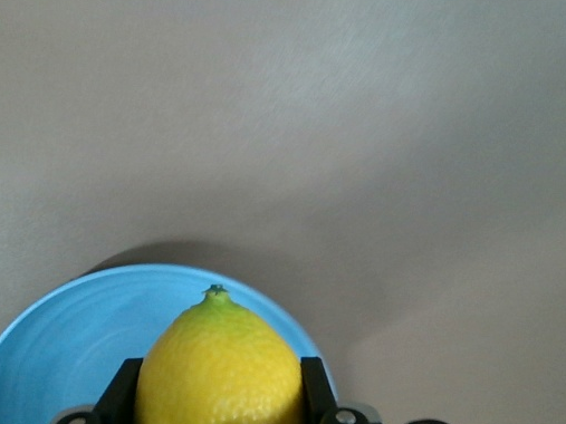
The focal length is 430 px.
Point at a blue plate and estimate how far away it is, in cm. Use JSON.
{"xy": [56, 357], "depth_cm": 23.7}
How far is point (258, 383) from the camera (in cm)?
12.7
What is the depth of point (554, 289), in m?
0.260
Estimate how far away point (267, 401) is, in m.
0.125
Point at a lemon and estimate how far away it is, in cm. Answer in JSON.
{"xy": [218, 402], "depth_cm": 12.2}
